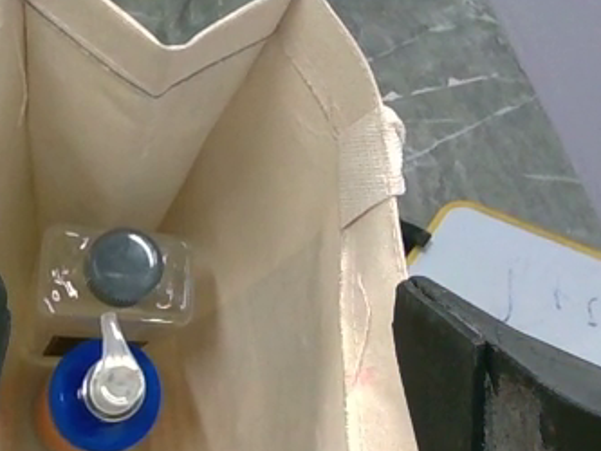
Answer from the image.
How far is the blue-capped bottle near (x=100, y=401) laterally from where the fingertips are in cm? A rough figure will do.
=> Left: 5 cm.
Along the tool's pointing axis, how far past the tip is the blue-capped bottle near (x=100, y=401) in cm? A rough figure will do.
=> Around 5 cm.
